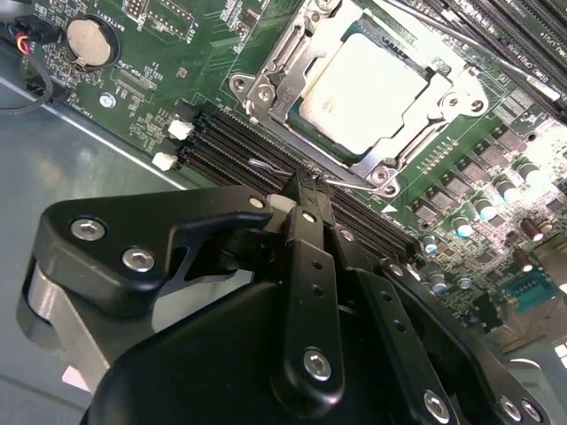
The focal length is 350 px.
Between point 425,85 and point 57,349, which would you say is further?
point 425,85

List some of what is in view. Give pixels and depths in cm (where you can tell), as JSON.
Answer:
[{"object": "thin wire locking lever", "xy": [347, 185]}, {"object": "cpu cover", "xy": [402, 147], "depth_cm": 16.7}]

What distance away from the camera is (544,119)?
157 millimetres

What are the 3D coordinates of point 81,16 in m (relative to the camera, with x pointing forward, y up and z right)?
(0.151, 0.085, -0.087)

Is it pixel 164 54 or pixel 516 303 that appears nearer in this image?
pixel 164 54

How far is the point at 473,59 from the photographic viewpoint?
5.76 inches

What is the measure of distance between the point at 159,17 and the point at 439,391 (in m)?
0.17

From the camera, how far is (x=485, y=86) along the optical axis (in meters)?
0.15

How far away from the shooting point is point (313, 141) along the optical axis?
0.17 meters

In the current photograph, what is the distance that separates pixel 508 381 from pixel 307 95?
0.413 ft

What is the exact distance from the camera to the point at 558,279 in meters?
0.17

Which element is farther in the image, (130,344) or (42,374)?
(42,374)

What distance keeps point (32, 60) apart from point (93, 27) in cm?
3.1

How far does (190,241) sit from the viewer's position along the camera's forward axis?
0.297ft

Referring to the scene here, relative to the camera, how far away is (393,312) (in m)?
0.09

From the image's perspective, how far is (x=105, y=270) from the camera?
0.06m

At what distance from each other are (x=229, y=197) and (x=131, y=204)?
1.21 inches

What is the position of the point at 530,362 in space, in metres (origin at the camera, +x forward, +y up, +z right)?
(0.191, -0.083, 0.136)
